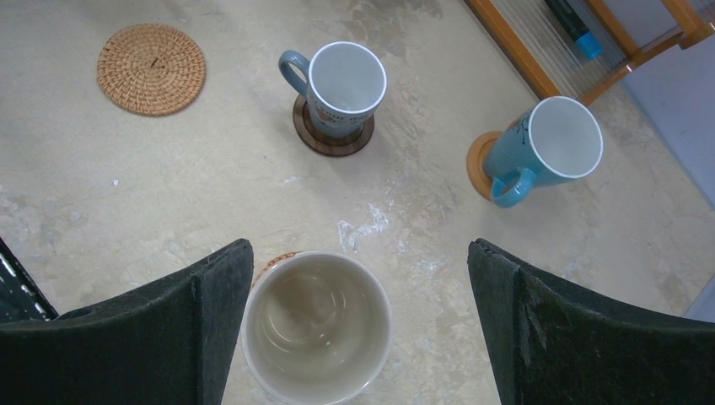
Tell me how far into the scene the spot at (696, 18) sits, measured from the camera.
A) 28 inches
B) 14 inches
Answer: B
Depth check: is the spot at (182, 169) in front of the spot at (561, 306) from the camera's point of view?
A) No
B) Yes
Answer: A
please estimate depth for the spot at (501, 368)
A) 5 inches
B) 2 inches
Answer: A
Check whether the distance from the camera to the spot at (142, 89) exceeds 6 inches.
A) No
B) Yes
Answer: B
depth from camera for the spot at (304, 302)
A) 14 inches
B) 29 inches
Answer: A
